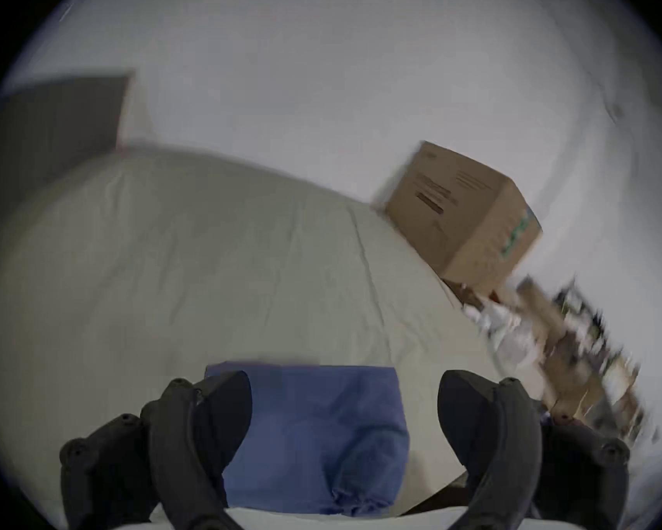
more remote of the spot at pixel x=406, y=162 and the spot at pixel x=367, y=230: The spot at pixel x=406, y=162.
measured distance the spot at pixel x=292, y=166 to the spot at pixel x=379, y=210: 0.546 meters.
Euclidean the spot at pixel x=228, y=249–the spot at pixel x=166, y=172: 0.451 meters.
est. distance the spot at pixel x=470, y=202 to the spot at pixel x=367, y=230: 0.443 meters.
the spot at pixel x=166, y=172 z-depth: 0.543 meters.
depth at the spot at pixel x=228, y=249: 0.394 meters.
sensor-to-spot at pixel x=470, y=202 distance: 0.754 meters.
